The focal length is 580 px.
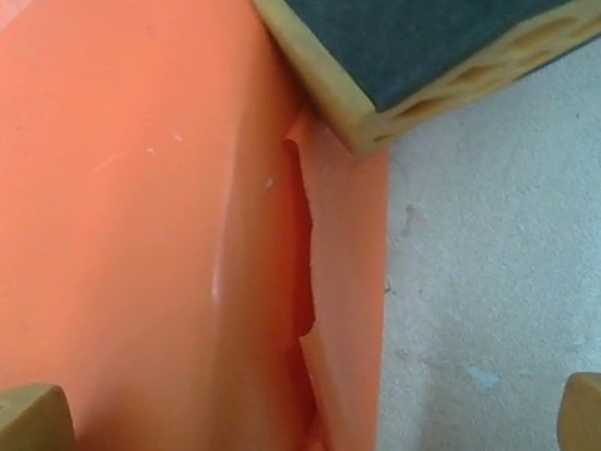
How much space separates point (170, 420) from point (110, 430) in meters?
0.012

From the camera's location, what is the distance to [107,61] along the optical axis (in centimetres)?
12.2

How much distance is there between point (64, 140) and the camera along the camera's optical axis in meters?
0.123

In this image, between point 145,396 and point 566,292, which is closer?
point 145,396

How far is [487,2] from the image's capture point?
0.217 feet

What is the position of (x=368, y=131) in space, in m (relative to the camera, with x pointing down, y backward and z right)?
(-0.016, -0.097, 0.011)

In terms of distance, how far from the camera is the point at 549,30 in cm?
7.4

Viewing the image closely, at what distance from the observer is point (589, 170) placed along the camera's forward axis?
5.71 inches

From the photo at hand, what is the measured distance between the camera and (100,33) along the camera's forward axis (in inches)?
4.94

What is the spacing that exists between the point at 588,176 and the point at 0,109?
0.144 meters

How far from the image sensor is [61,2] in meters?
0.134

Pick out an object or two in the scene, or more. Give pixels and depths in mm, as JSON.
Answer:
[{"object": "beige mottled tabletop", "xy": [579, 256], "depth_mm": 141}]

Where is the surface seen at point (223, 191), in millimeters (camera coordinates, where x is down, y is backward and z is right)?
(-6, -100, -13)

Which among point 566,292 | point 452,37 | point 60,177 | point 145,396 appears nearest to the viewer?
point 452,37

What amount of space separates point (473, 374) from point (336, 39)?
95mm

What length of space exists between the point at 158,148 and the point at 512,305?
9.4 cm

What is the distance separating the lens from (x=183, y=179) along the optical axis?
105 mm

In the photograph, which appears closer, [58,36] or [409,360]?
[58,36]
